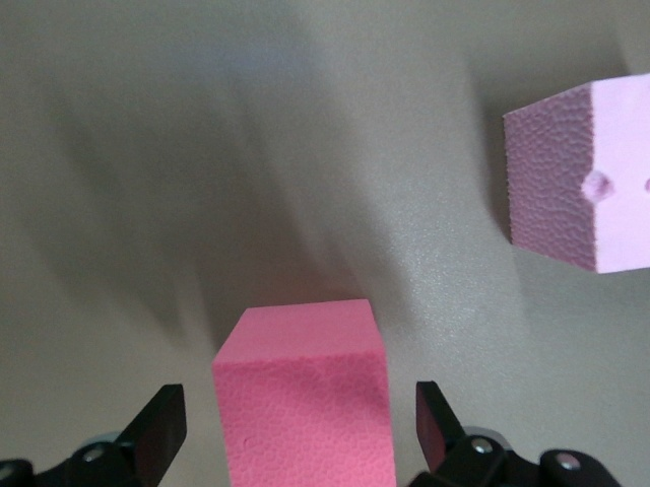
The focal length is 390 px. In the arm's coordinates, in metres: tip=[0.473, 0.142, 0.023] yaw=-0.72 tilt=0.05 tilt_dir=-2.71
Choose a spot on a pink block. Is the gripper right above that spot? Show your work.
Pink block: at (301, 377)
Going straight down, the gripper lands at: (301, 388)
Gap right in the picture ≈ 0.003 m
Gap up in the picture ≈ 0.021 m
Picture right, in the arm's axes = (cos(yaw), sin(yaw)) = (cos(-0.72), sin(-0.72)) = (0.752, -0.659)
Picture up, in the arm's axes = (-sin(yaw), cos(yaw)) = (0.659, 0.752)
Move = gap right × picture right + gap up × picture up = 0.003 × (0.752, -0.659) + 0.021 × (0.659, 0.752) = (0.016, 0.014) m
Goal = tip + move = (0.473, 0.142) + (0.016, 0.014) = (0.489, 0.156) m
Distance to move = √(0.016² + 0.014²) = 0.021 m
Lined up (within 0.02 m)? 0.021 ≥ 0.02, so no
